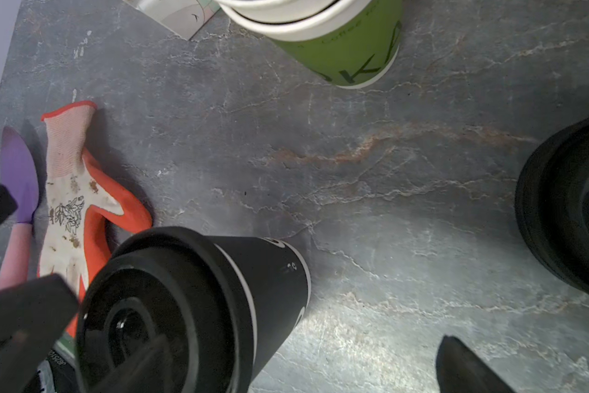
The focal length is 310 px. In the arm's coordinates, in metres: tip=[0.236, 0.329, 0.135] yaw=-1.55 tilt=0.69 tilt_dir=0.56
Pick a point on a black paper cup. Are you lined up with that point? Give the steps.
Black paper cup: at (219, 294)
Going straight down, the gripper lands at: (373, 282)
Gap right in the picture ≈ -0.038 m
Gap up in the picture ≈ 0.013 m (measured parallel to the ground, though from here the point appears below the landing spot)
Picture right, in the arm's axes = (cos(yaw), sin(yaw)) = (cos(-1.55), sin(-1.55)) = (0.021, -1.000)
Picture up, in the arm's axes = (-sin(yaw), cos(yaw)) = (1.000, 0.021)
Move = gap right × picture right + gap up × picture up = -0.038 × (0.021, -1.000) + 0.013 × (1.000, 0.021) = (0.012, 0.038) m
New position = tip + move = (0.236, 0.329) + (0.012, 0.038) = (0.248, 0.367) m
Length of the move = √(0.012² + 0.038²) = 0.040 m
Lined up (within 0.02 m)? 0.040 ≥ 0.02, so no
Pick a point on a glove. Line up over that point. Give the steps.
Glove: at (89, 200)
Going straight down, the gripper lands at: (373, 282)
Gap right in the picture ≈ -0.257 m
Gap up in the picture ≈ 0.054 m
Picture right, in the arm's axes = (cos(yaw), sin(yaw)) = (cos(-1.55), sin(-1.55)) = (0.021, -1.000)
Picture up, in the arm's axes = (-sin(yaw), cos(yaw)) = (1.000, 0.021)
Move = gap right × picture right + gap up × picture up = -0.257 × (0.021, -1.000) + 0.054 × (1.000, 0.021) = (0.049, 0.258) m
New position = tip + move = (0.236, 0.329) + (0.049, 0.258) = (0.285, 0.587) m
Length of the move = √(0.049² + 0.258²) = 0.263 m
Lined up before moving (within 0.02 m)? 0.263 ≥ 0.02, so no
